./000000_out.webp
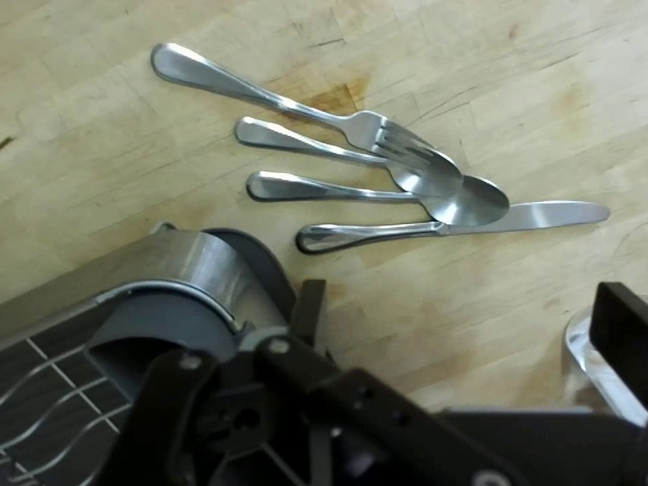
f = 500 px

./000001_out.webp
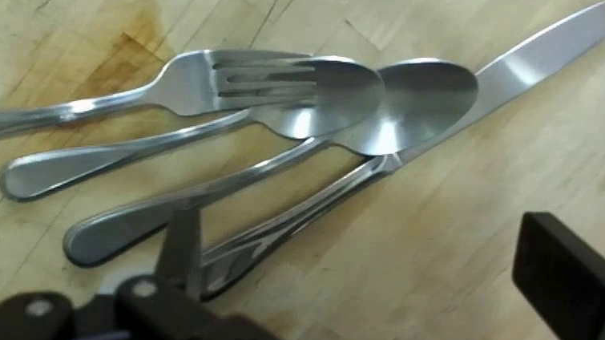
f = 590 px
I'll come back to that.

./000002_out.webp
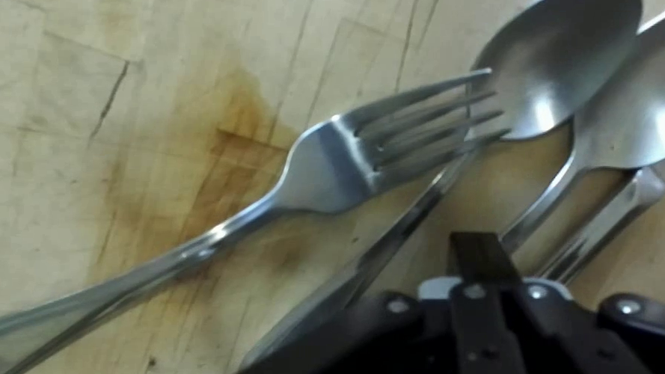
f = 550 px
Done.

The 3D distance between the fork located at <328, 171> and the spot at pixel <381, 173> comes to 0.6 inches.
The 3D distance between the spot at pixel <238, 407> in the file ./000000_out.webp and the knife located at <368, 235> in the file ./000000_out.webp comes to 11.3 inches.
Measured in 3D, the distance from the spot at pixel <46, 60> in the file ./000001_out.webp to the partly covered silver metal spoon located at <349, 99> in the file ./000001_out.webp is 5.0 inches.
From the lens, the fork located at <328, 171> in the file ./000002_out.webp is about 6.2 inches away.
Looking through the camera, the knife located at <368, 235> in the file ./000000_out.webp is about 15.4 inches away.
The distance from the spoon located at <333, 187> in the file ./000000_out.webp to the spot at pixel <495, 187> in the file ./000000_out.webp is 4.9 inches.
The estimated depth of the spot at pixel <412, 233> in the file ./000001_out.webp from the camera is 12.1 inches.
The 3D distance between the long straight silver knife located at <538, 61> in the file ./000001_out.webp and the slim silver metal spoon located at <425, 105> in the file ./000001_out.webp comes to 2.3 inches.
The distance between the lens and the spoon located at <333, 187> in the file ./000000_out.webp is 14.8 inches.
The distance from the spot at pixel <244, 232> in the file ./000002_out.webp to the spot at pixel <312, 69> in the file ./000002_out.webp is 2.0 inches.
